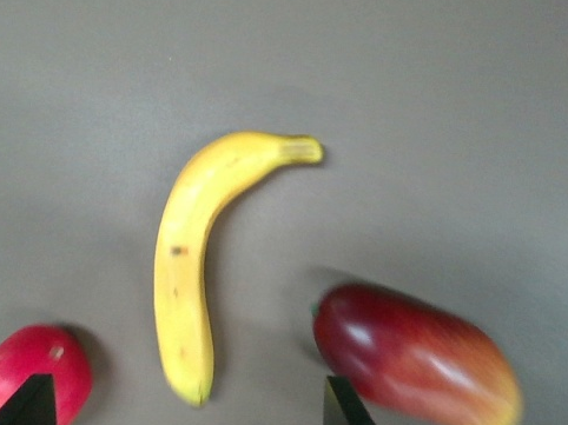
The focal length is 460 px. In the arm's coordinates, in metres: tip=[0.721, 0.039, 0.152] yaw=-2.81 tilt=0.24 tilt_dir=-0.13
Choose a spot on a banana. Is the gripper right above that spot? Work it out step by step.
Banana: at (236, 160)
Where the gripper would land: (252, 320)
Error right in the picture: about -0.004 m
Error up in the picture: about 0.106 m
Picture right, in the arm's axes = (cos(yaw), sin(yaw)) = (cos(-2.81), sin(-2.81)) = (-0.946, -0.326)
Picture up, in the arm's axes = (-sin(yaw), cos(yaw)) = (0.326, -0.946)
Move = error right * picture right + error up * picture up = -0.004 * (-0.946, -0.326) + 0.106 * (0.326, -0.946) = (0.038, -0.099) m
New position = tip + move = (0.721, 0.039) + (0.038, -0.099) = (0.759, -0.060) m
Distance to move = sqrt(0.038^2 + (-0.099)^2) = 0.106 m
Lined up (within 0.02 m)? 0.106 >= 0.02, so no
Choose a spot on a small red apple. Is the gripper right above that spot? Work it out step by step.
Small red apple: at (43, 349)
Where the gripper would land: (252, 320)
Error right in the picture: about -0.134 m
Error up in the picture: about -0.014 m
Picture right, in the arm's axes = (cos(yaw), sin(yaw)) = (cos(-2.81), sin(-2.81)) = (-0.946, -0.326)
Picture up, in the arm's axes = (-sin(yaw), cos(yaw)) = (0.326, -0.946)
Move = error right * picture right + error up * picture up = -0.134 * (-0.946, -0.326) + (-0.014) * (0.326, -0.946) = (0.122, 0.057) m
New position = tip + move = (0.721, 0.039) + (0.122, 0.057) = (0.843, 0.096) m
Distance to move = sqrt(0.122^2 + 0.057^2) = 0.135 m
Lined up (within 0.02 m)? 0.135 >= 0.02, so no
